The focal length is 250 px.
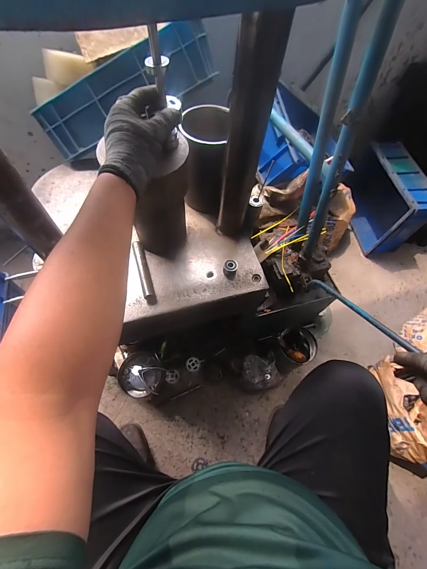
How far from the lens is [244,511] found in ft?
1.061

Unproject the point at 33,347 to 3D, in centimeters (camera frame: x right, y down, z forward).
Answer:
(-14.1, 4.9, 19.6)

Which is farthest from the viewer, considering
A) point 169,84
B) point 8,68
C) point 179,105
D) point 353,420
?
point 8,68

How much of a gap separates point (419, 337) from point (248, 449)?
2.182 ft

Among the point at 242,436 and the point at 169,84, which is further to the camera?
the point at 242,436

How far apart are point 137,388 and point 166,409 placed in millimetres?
149

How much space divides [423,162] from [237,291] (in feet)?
3.649

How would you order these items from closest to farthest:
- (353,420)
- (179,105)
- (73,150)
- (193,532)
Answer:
(193,532) → (179,105) → (353,420) → (73,150)

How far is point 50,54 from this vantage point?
60.2cm

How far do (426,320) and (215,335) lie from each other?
2.377 feet

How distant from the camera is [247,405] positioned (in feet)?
2.765

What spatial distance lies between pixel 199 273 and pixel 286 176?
0.425 metres

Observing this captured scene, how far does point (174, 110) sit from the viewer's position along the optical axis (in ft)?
1.172

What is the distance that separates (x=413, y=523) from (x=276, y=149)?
3.758 ft

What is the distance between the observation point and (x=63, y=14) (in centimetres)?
20.9

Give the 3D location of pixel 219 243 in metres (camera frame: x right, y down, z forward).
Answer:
(0.013, -0.097, 0.614)

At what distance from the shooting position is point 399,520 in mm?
720

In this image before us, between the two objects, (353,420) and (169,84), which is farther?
(169,84)

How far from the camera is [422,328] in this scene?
34.14 inches

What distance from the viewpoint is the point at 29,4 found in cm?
19.8

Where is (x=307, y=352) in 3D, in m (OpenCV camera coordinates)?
(0.281, 0.207, 0.767)

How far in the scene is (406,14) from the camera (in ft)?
3.004

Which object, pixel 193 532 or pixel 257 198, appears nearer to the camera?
pixel 193 532
